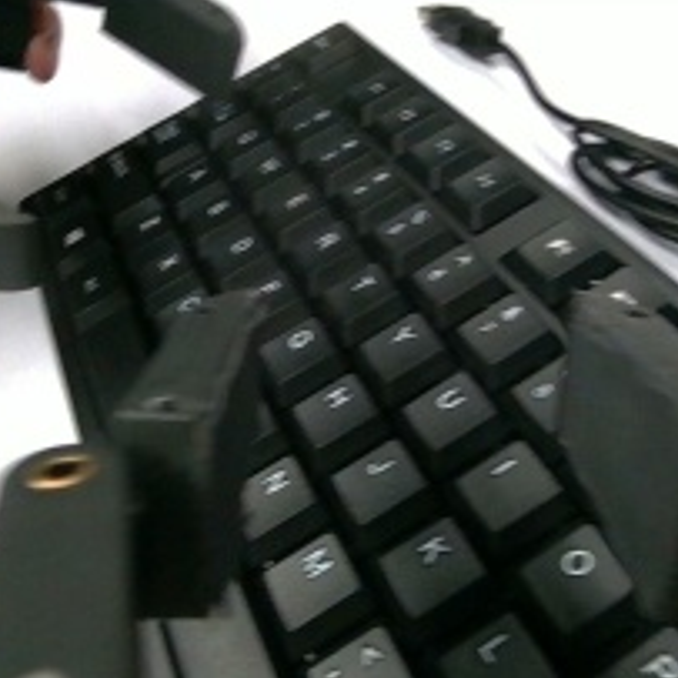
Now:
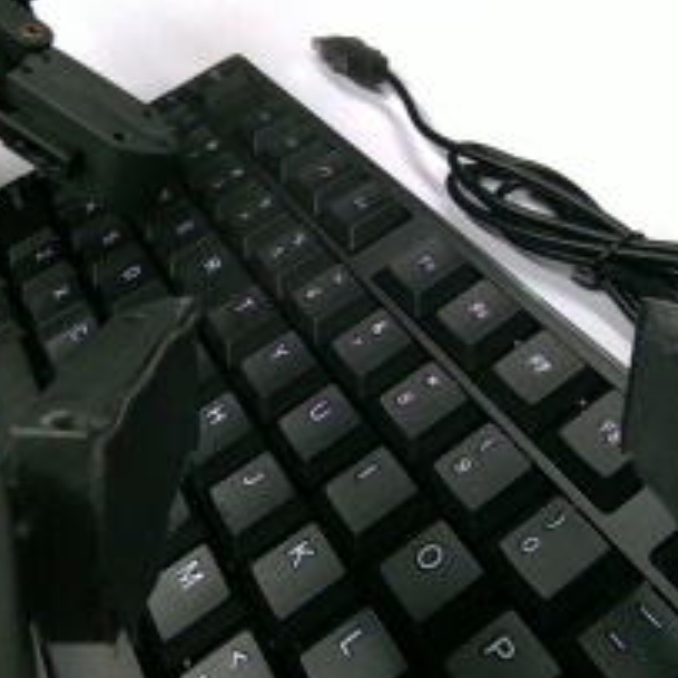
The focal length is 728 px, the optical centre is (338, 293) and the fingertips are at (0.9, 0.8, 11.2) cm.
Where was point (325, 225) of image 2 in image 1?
[446, 203]
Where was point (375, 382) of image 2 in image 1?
[508, 372]
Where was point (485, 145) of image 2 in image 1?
[610, 122]
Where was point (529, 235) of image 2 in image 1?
[666, 221]
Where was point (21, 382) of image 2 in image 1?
[132, 352]
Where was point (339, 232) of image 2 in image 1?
[461, 210]
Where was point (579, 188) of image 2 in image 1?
out of view
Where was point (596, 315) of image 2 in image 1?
out of view
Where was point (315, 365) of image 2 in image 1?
[443, 351]
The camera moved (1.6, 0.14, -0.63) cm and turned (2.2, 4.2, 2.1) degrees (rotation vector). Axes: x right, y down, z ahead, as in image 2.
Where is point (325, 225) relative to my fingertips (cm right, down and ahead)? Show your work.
In image 1: (446, 203)
Lens distortion: small
Without the rotation = (446, 203) rotated by (-2.2, -4.2, -2.1) degrees = (389, 229)
Parallax in x = 389 - 325 = 64 px
Pixels from centre = 389 - 338 = 51 px
Depth = (focal length * move right - pixels from centre * move ahead) / parallax = (728 * 1.6 - 51 * (-0.63)) / 64 = (1164.8 - (-32.13)) / 64 = 1196.93 / 64 = 18.7 cm
Right of the camera = (x - centre x) * depth / focal length = (325 - 338) * 18.7 / 728 = -0.3 cm
Down from the camera = (y - centre y) * depth / focal length = (225 - 293) * 18.7 / 728 = -1.7 cm
From the fingertips = (right, down, depth) - fingertips = (-0.3, -1.7, 18.7) - (0.9, 0.8, 11.2) = (-1.2, -2.5, 7.5) cm
Between the fingers? no
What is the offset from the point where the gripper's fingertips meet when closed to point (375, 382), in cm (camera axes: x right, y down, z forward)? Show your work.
In image 1: (508, 372)
Lens distortion: small
Without the rotation = (508, 372) rotated by (-2.2, -4.2, -2.1) degrees = (456, 394)
Parallax in x = 456 - 375 = 81 px
Pixels from centre = 456 - 338 = 118 px
Depth = (focal length * move right - pixels from centre * move ahead) / parallax = (728 * 1.6 - 118 * (-0.63)) / 81 = (1164.8 - (-74.34)) / 81 = 1239.14 / 81 = 15.3 cm
Right of the camera = (x - centre x) * depth / focal length = (375 - 338) * 15.3 / 728 = 0.8 cm
Down from the camera = (y - centre y) * depth / focal length = (382 - 293) * 15.3 / 728 = 1.9 cm
From the fingertips = (right, down, depth) - fingertips = (0.8, 1.9, 15.3) - (0.9, 0.8, 11.2) = (-0.1, 1.1, 4.1) cm
Between the fingers? no
